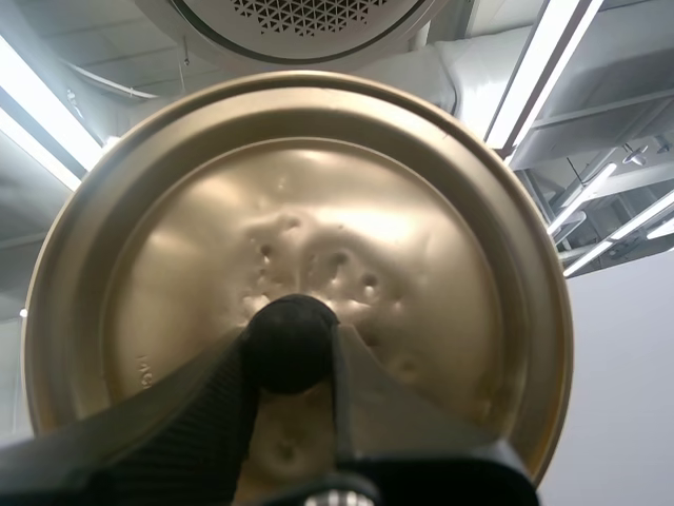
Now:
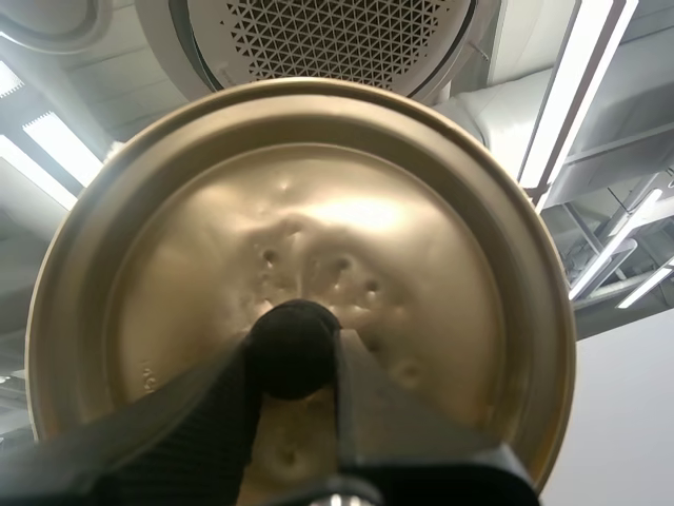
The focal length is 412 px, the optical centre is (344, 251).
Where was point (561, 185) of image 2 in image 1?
[525, 149]
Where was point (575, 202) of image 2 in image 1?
[535, 169]
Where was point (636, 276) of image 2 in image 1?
[580, 247]
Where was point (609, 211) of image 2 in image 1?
[565, 181]
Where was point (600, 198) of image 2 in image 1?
[559, 168]
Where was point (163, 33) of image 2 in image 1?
out of view
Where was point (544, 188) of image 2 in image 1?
[509, 150]
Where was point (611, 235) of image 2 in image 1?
[563, 206]
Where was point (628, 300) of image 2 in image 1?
[569, 270]
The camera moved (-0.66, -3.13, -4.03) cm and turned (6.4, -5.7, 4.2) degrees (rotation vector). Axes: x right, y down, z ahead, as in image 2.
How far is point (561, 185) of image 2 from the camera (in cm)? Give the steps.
In image 1: (525, 149)
Lens distortion: small
With the camera's turn undone = (525, 149) rotated by (-6.4, 5.7, -4.2) degrees = (565, 178)
Disparity in y = 178 - 185 = -7 px, too small to triangulate
Depth ≈ 239.0 cm
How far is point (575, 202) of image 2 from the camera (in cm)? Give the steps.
In image 1: (535, 169)
Lens distortion: small
With the camera's turn undone = (535, 169) rotated by (-6.4, 5.7, -4.2) degrees = (578, 197)
Disparity in y = 197 - 202 = -5 px, too small to triangulate
Depth ≈ 345.8 cm
